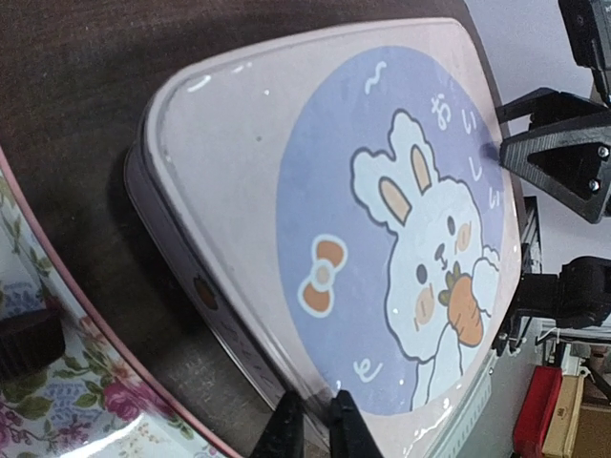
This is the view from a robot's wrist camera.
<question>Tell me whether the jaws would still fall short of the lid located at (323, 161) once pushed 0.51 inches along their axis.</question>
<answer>yep</answer>
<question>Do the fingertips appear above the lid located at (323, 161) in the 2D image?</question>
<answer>nope</answer>
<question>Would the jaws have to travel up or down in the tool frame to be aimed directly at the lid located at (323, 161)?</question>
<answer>up</answer>
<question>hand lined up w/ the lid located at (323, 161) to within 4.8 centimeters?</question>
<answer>nope</answer>
